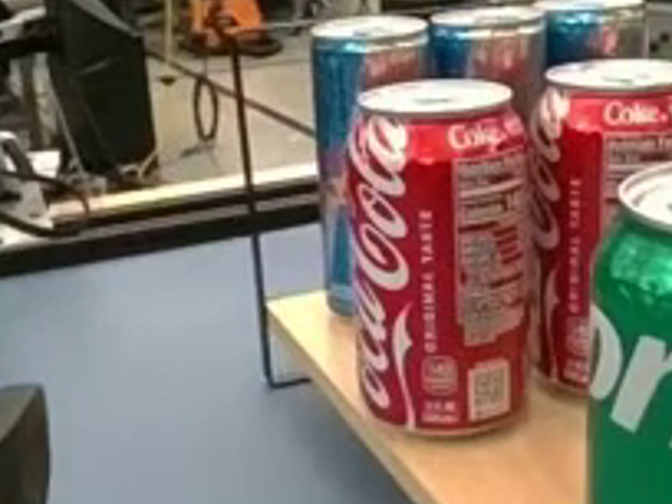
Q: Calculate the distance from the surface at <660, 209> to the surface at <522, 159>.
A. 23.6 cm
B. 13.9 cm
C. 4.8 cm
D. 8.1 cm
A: B
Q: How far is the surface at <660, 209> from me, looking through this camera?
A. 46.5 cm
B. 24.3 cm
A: B
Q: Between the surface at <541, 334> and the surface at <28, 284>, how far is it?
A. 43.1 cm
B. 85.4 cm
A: A
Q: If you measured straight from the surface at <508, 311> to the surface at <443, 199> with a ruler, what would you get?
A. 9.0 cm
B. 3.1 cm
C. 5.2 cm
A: C
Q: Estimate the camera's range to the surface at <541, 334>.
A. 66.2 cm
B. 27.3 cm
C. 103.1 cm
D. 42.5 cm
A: D
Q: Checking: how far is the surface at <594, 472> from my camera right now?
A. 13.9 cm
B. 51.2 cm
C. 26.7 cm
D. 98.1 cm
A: C
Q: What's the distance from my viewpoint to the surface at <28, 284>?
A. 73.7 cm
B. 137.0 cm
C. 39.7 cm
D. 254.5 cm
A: A
